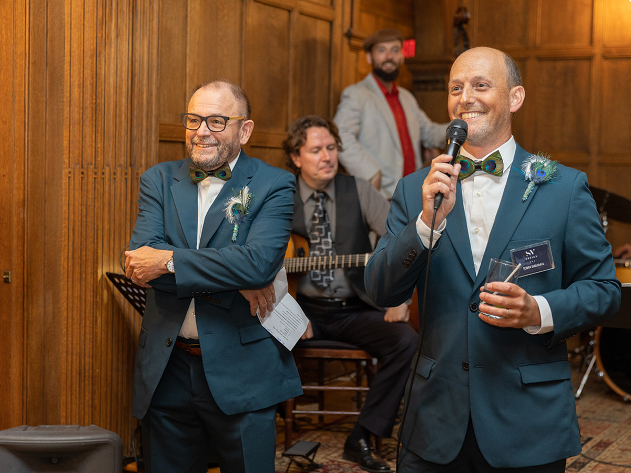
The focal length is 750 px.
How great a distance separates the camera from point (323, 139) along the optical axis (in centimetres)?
404

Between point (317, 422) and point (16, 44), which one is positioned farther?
point (317, 422)

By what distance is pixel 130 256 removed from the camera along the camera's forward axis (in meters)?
2.42

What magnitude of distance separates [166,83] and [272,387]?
1.93m

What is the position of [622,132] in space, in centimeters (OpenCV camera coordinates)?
(270, -91, 650)

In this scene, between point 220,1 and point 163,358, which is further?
point 220,1

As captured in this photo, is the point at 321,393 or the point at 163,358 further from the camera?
the point at 321,393

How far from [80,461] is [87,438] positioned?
88 millimetres

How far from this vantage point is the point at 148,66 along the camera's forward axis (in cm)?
347

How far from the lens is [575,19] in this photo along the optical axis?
662cm

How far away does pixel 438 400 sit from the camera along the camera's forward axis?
6.22ft

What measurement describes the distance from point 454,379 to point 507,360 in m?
0.14

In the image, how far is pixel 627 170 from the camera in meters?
6.47

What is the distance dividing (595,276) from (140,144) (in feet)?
7.53

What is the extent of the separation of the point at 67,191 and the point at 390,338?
1.73m

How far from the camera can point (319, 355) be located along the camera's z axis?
392 centimetres

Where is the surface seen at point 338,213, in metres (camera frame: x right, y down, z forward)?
(0.13, -0.13, 4.03)

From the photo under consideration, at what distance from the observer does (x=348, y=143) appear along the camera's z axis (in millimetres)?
4836

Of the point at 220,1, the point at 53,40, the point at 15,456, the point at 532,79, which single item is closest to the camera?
the point at 15,456

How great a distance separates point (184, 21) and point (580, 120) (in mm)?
4133

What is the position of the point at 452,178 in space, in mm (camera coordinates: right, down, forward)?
(323, -136, 1751)

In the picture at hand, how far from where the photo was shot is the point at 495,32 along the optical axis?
22.7 feet

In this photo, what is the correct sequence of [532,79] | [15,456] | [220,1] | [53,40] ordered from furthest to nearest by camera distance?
[532,79], [220,1], [53,40], [15,456]
